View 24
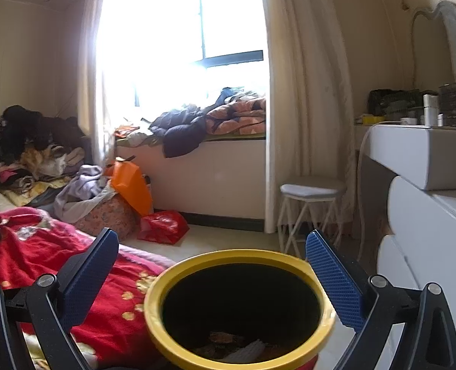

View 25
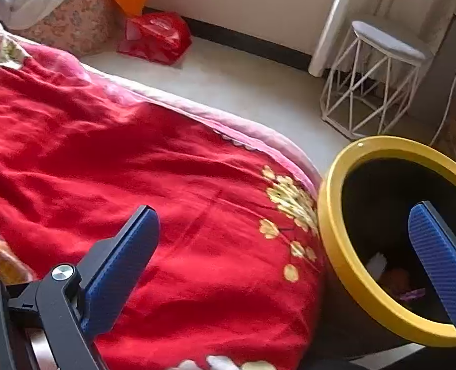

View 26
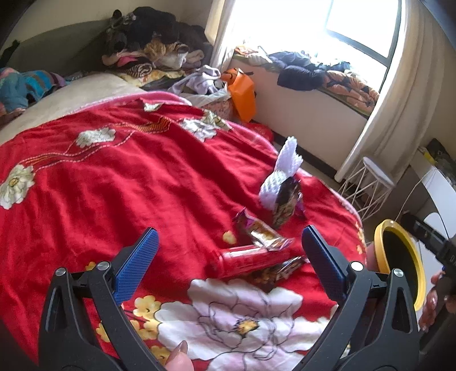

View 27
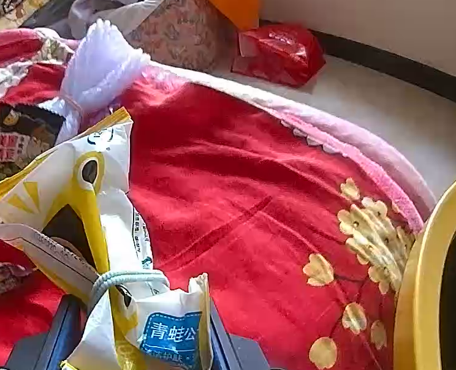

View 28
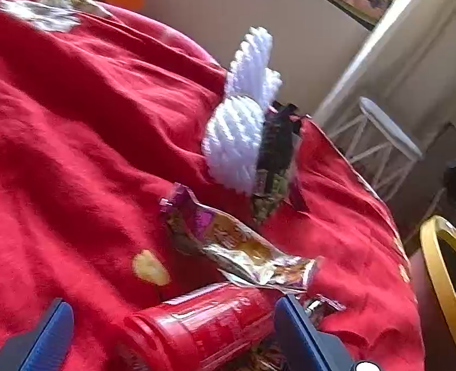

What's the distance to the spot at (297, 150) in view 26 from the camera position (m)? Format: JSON {"answer_m": 1.53}
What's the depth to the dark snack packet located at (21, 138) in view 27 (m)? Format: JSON {"answer_m": 0.22}
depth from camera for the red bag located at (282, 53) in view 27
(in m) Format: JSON {"answer_m": 1.33}
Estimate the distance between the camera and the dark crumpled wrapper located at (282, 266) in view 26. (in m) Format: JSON {"answer_m": 0.19}
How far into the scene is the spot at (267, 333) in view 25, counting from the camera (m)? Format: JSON {"answer_m": 0.21}
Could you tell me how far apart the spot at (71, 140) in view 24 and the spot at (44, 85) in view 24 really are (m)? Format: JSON {"answer_m": 1.13}
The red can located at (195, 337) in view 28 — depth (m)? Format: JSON {"answer_m": 0.10}
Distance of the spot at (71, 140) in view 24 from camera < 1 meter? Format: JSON {"answer": false}
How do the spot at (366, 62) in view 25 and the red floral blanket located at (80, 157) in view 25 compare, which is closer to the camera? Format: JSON {"answer": "red floral blanket located at (80, 157) in view 25"}
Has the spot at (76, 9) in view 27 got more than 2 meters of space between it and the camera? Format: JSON {"answer": false}
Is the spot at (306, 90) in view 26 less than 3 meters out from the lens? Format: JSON {"answer": true}
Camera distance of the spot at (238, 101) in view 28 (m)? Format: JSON {"answer_m": 0.22}
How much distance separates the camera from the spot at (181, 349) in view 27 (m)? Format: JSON {"answer_m": 0.09}
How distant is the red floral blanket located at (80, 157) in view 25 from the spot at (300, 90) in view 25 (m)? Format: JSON {"answer_m": 1.22}
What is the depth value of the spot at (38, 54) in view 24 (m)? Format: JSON {"answer_m": 1.70}
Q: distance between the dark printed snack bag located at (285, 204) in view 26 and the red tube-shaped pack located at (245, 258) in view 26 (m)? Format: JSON {"answer_m": 0.09}
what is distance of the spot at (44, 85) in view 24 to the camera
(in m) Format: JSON {"answer_m": 1.90}
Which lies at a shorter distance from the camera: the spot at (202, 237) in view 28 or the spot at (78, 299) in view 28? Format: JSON {"answer": "spot at (78, 299) in view 28"}
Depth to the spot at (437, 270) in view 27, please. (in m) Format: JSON {"answer_m": 0.16}
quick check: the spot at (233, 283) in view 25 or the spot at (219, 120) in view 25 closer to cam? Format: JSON {"answer": "spot at (233, 283) in view 25"}
